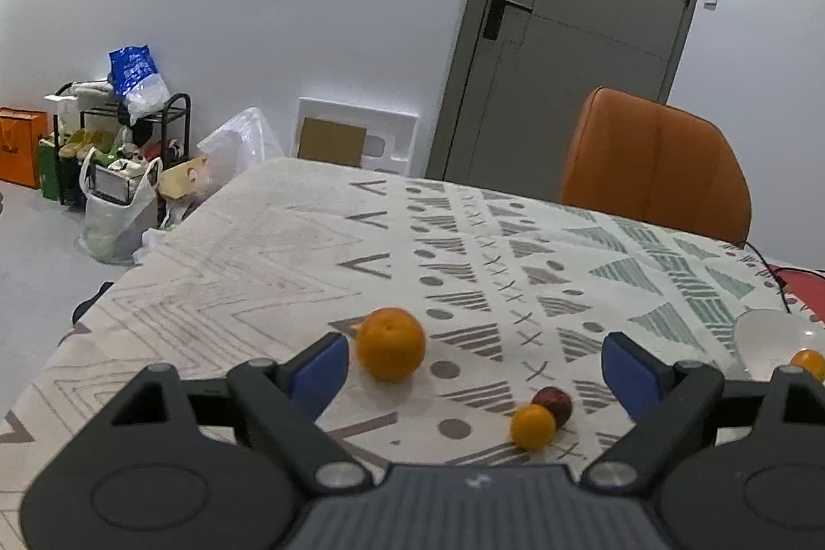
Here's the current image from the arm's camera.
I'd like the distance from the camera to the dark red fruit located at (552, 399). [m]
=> approximately 0.252 m
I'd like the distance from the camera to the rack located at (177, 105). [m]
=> approximately 1.503 m
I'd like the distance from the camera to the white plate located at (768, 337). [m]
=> approximately 0.361 m
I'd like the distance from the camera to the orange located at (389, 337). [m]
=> approximately 0.249 m
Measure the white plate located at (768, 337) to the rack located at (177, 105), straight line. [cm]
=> approximately 193.2 cm
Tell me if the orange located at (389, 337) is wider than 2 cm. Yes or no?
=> yes
